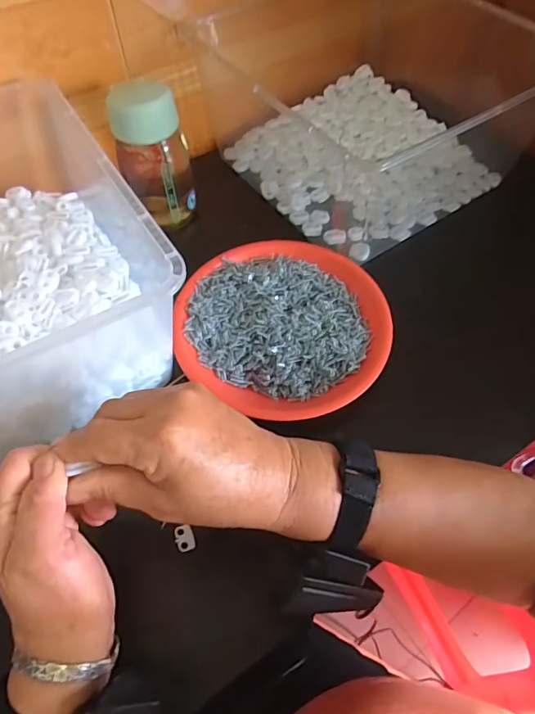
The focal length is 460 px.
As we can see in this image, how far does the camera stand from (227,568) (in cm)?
38.4

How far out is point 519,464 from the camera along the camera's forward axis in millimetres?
514

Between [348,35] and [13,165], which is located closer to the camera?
[13,165]

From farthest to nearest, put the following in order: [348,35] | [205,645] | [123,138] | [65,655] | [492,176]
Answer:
[348,35], [492,176], [123,138], [205,645], [65,655]

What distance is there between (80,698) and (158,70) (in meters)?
0.55

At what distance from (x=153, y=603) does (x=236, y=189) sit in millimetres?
441

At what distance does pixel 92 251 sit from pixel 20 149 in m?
0.16

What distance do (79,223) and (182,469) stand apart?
0.992 feet

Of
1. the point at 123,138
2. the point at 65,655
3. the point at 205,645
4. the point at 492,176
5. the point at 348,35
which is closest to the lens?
the point at 65,655

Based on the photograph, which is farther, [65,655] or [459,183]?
[459,183]

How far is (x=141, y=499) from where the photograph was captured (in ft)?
0.83

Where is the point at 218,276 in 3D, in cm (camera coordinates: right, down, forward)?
(-4.7, -7.8, 44.6)

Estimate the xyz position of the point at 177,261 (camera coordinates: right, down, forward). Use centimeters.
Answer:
(-5.8, -6.2, 29.9)

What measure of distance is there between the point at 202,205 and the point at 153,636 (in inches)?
17.30

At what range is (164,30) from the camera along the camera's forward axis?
0.47 metres

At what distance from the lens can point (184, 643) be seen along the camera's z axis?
1.169 ft

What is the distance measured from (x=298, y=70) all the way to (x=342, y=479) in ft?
1.82

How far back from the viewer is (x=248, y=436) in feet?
0.88

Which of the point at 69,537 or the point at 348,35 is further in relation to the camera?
the point at 348,35

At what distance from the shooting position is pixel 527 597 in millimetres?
288

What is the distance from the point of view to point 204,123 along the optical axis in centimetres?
57.4

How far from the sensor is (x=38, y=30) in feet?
1.35

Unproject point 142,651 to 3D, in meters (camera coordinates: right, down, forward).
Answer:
(-0.093, 0.220, 0.343)
